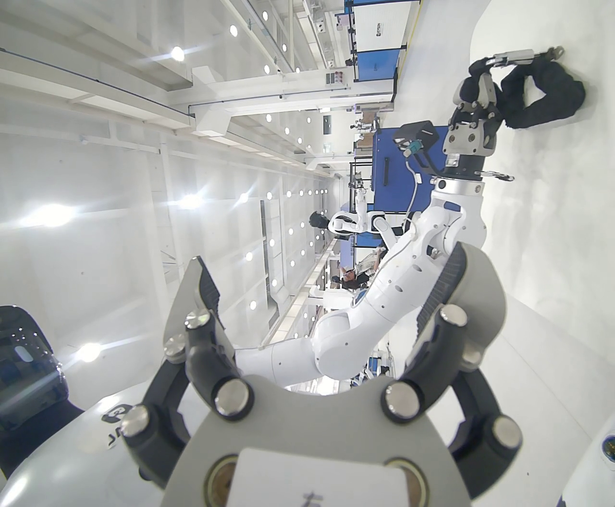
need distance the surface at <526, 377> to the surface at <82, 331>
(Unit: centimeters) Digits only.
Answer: 388.6
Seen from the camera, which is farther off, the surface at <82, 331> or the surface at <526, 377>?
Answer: surface at <82, 331>
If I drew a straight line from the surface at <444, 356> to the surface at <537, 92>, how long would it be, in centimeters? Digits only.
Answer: 46.1
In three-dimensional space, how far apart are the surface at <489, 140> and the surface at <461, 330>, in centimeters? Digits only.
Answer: 38.9
